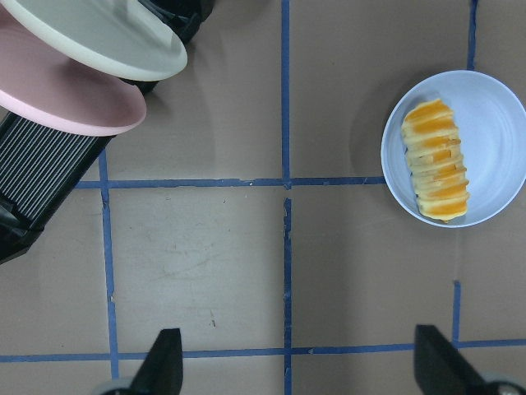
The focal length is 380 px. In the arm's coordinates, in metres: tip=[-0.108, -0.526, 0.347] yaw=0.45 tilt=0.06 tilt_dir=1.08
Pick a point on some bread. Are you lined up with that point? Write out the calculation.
Bread: pixel (430, 131)
Where the gripper would land: (263, 221)
Gap right in the image ≈ 0.203 m
Gap up in the image ≈ 0.113 m
Image right, in the arm's axes = (cos(yaw), sin(yaw)) = (cos(0.45), sin(0.45)) = (0.900, 0.435)
Image up, in the arm's axes = (-sin(yaw), cos(yaw)) = (-0.435, 0.900)
Move = gap right · image right + gap up · image up = 0.203 · (0.900, 0.435) + 0.113 · (-0.435, 0.900) = (0.134, 0.190) m
Goal = tip + move = (-0.108, -0.526) + (0.134, 0.190) = (0.026, -0.336) m
Length of the move = √(0.134² + 0.190²) = 0.232 m
Lined up (within 0.02 m)? 0.232 ≥ 0.02, so no
